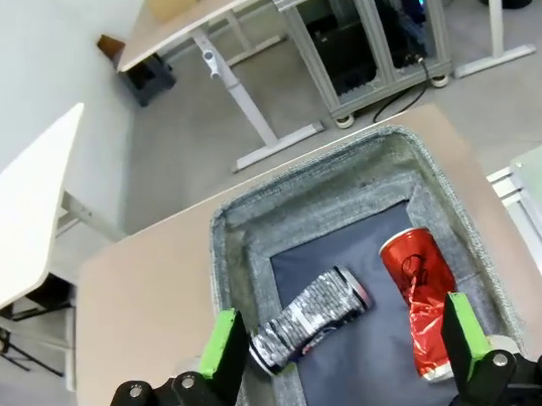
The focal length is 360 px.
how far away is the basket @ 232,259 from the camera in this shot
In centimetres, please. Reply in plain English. The photo places the basket @ 232,259 at a depth of 37.3 centimetres.
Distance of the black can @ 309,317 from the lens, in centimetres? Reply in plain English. The black can @ 309,317 is at a depth of 31.4 centimetres.
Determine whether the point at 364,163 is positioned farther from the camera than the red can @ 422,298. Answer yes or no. yes
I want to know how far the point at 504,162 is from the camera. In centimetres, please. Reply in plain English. In camera coordinates, the point at 504,162 has a depth of 118.8 centimetres.
